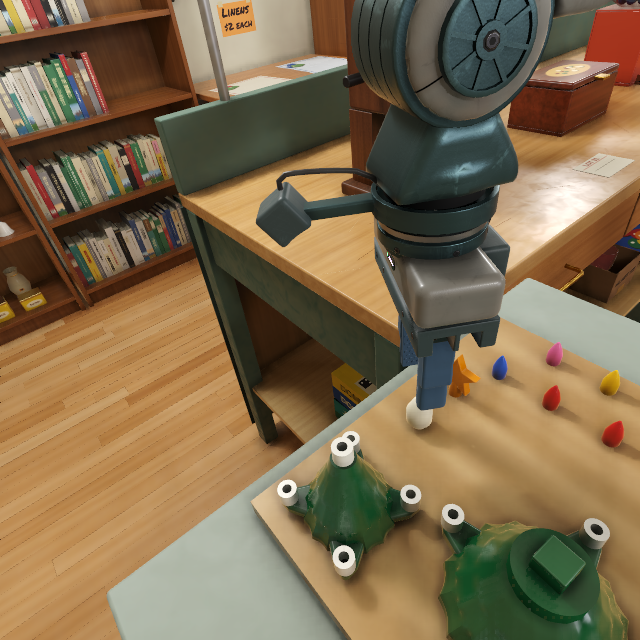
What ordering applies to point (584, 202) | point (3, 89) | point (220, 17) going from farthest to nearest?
point (220, 17) → point (3, 89) → point (584, 202)

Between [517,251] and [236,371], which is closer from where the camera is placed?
[517,251]

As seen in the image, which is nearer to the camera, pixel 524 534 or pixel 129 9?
pixel 524 534

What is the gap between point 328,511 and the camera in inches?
11.62

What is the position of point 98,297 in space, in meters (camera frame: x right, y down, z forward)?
(-1.118, -0.114, 2.187)

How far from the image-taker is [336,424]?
1.342 feet

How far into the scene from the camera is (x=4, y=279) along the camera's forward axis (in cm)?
213.9

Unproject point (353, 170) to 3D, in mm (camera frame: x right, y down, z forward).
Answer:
(18, -81, 234)

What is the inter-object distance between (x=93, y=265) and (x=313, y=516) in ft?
7.097

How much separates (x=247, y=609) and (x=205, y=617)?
2.9 centimetres

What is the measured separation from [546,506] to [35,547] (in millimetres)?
1451

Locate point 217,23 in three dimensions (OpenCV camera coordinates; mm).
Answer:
(-533, -1541, 2252)

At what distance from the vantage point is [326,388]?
4.024 ft

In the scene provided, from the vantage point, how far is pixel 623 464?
33.1 centimetres

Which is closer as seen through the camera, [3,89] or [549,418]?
[549,418]

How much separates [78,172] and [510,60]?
214.8 cm

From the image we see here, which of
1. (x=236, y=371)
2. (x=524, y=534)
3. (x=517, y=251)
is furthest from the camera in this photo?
(x=236, y=371)

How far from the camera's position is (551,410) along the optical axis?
373mm

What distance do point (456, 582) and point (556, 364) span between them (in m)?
0.232

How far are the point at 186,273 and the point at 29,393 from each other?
0.915m

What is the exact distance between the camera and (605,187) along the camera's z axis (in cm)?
73.9

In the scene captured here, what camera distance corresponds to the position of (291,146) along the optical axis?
1011 mm

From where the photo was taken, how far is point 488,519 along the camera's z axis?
0.310 m
